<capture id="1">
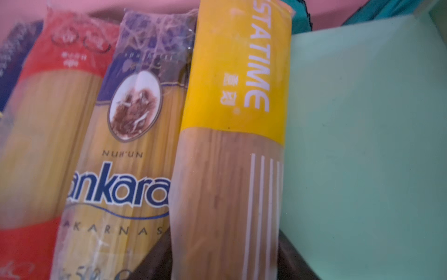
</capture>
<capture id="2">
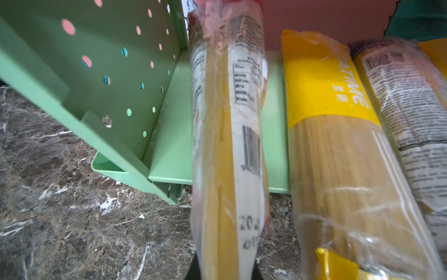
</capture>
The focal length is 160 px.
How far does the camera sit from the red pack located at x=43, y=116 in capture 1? About 4.5 inches.
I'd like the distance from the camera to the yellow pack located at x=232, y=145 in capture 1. Depth: 3.1 inches.
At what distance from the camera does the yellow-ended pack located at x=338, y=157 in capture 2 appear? The yellow-ended pack located at x=338, y=157 in capture 2 sits about 4.5 inches away.
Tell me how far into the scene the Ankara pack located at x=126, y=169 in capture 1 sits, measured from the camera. About 3.9 inches from the camera.
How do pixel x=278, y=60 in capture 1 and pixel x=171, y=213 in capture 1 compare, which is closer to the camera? The closer one is pixel x=171, y=213 in capture 1.
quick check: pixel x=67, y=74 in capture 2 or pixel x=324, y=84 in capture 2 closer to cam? Pixel x=67, y=74 in capture 2 is closer to the camera.
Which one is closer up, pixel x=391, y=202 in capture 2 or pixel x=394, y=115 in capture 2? Pixel x=391, y=202 in capture 2 is closest.
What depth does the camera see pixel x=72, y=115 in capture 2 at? I'd estimate 2.8 inches.
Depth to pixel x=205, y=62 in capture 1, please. Close to 3.6 inches.
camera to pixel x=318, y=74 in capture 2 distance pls 6.4 inches, roughly.
